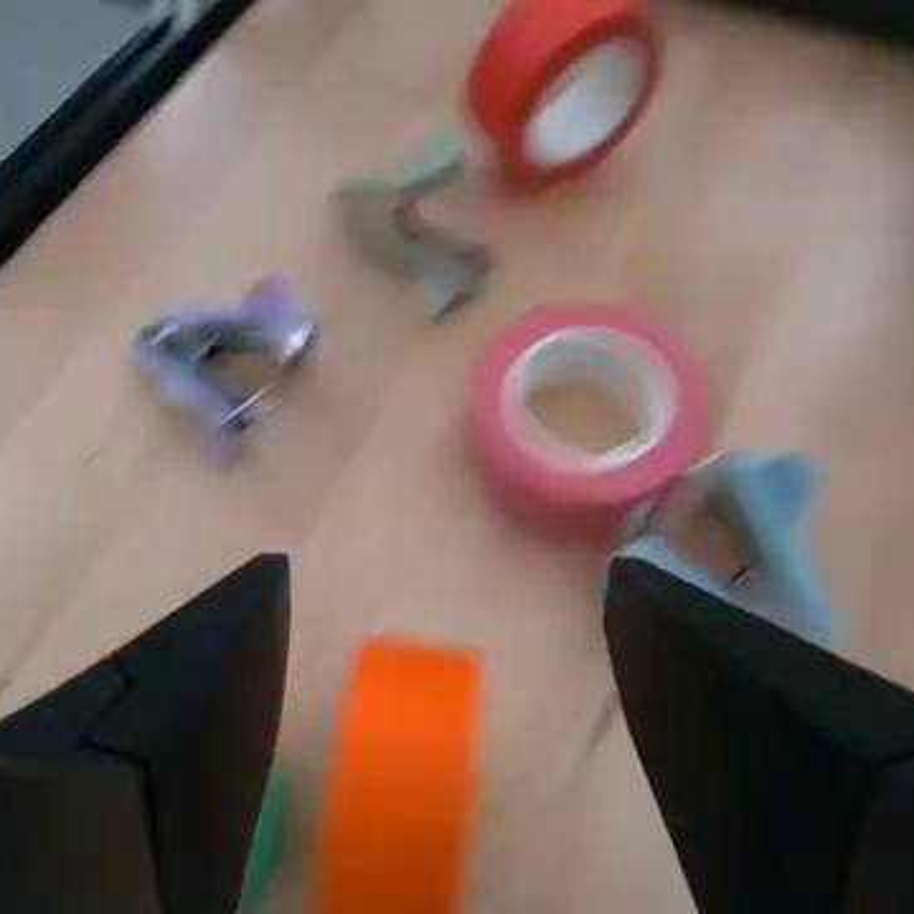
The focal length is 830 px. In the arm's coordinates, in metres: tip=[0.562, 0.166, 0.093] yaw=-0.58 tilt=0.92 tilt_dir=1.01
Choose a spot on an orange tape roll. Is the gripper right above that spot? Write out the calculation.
Orange tape roll: pixel (397, 798)
Where the gripper would land: (447, 692)
Gap right in the image ≈ -0.009 m
Gap up in the image ≈ -0.017 m
Image right, in the arm's axes = (cos(yaw), sin(yaw)) = (cos(-0.58), sin(-0.58)) = (0.836, -0.548)
Image up, in the arm's axes = (-sin(yaw), cos(yaw)) = (0.548, 0.836)
Move = gap right × image right + gap up × image up = -0.009 × (0.836, -0.548) + (-0.017) × (0.548, 0.836) = (-0.017, -0.009) m
Target = tip + move = (0.562, 0.166) + (-0.017, -0.009) = (0.545, 0.157) m
Length of the move = √((-0.017)² + (-0.009)²) = 0.019 m
Lined up (within 0.02 m)? 0.019 < 0.02, so yes
